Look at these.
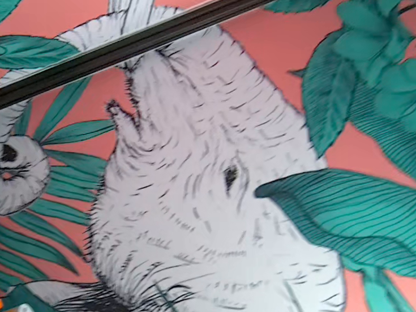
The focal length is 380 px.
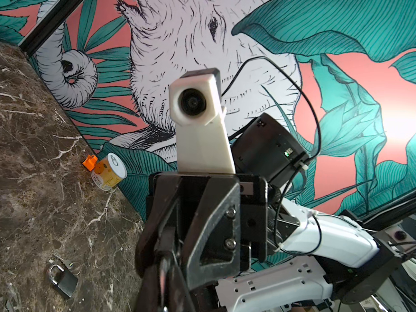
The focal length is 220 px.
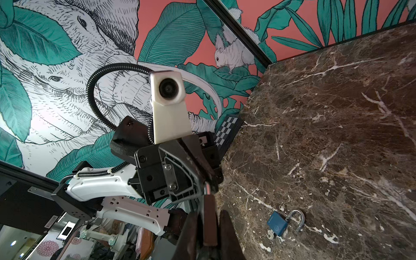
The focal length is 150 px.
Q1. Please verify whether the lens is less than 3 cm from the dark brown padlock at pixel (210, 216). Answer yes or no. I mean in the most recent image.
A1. No.

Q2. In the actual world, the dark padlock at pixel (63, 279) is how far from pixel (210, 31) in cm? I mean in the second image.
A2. Roughly 64.4 cm in a straight line.

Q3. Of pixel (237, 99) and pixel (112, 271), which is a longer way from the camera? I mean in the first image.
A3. Pixel (237, 99) is farther.

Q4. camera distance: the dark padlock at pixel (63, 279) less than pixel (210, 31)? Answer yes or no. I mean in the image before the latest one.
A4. Yes.

